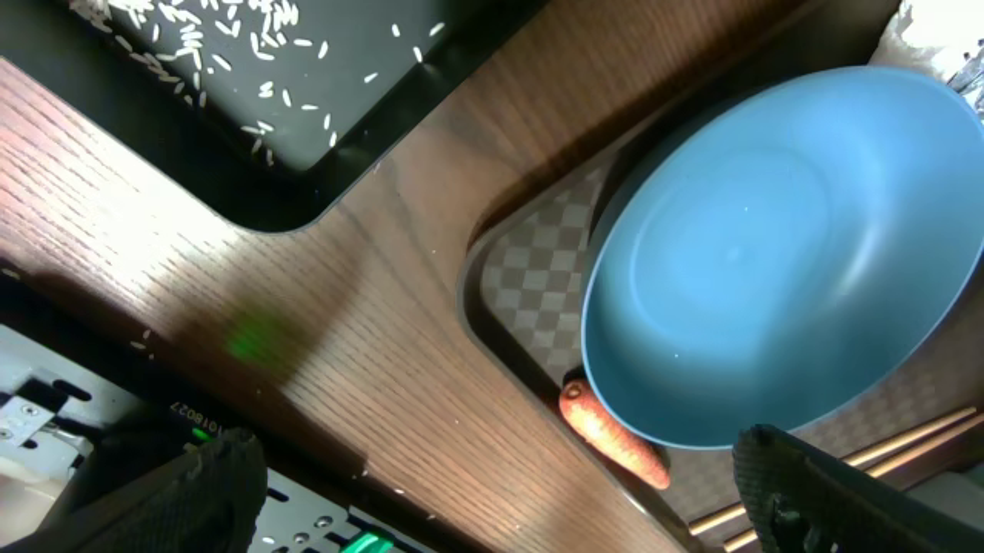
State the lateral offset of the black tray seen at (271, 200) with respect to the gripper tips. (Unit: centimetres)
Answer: 8.8cm to the left, more or less.
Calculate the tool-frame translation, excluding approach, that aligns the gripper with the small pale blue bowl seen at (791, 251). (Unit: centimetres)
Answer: You'd move 16.3cm to the right and 3.4cm down.
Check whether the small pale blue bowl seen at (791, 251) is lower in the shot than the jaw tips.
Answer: No.
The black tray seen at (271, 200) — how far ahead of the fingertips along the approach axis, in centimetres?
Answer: It's 12.0cm.
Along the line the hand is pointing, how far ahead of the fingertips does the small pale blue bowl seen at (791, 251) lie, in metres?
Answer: Estimated 0.181m.
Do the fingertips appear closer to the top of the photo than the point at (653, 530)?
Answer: Yes.
